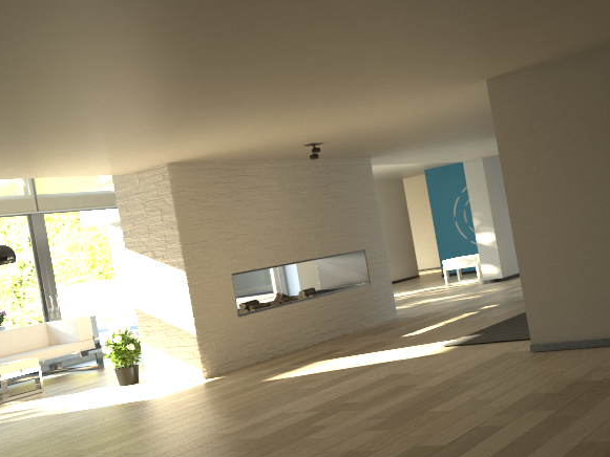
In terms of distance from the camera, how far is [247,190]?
915cm

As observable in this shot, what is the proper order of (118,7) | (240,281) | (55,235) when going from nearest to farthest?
(118,7) → (55,235) → (240,281)

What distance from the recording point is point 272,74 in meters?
5.13

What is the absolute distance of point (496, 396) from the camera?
5224mm

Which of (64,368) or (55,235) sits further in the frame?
(55,235)

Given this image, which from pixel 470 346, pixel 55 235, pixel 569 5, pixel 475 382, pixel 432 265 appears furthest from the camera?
pixel 432 265

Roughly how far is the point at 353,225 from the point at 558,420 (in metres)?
6.48

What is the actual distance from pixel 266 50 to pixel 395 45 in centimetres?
81

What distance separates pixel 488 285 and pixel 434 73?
8700mm

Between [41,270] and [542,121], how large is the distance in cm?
752

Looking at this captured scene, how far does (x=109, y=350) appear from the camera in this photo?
28.2 feet

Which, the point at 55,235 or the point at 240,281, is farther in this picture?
the point at 240,281

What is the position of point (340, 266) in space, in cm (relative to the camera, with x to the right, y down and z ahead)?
(42, 46, 1108)

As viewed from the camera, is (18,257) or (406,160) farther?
(406,160)

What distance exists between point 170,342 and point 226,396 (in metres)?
1.61

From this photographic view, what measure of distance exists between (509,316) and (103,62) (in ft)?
20.5

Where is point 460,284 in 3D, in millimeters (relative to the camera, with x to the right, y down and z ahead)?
(2573, 941, 15764)

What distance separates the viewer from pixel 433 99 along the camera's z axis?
23.8ft

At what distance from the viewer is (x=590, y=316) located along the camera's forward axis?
646 cm

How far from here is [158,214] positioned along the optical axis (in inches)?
327

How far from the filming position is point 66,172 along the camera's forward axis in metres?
7.60

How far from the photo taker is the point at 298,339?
9.49 m

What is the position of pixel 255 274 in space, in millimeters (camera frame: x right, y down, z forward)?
(-865, 800, 16269)
